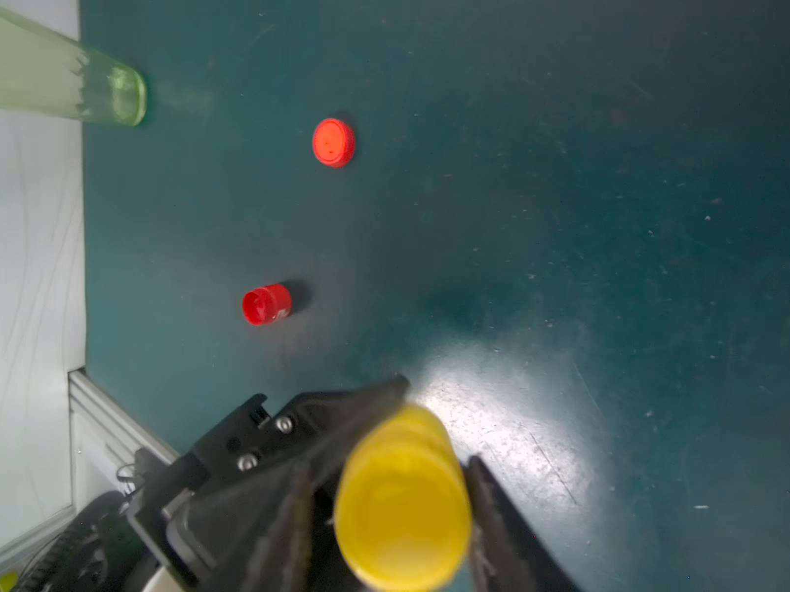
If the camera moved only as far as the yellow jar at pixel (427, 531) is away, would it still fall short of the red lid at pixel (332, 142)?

Yes.

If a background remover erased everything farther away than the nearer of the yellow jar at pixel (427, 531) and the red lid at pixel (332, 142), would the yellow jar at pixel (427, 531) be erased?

No.

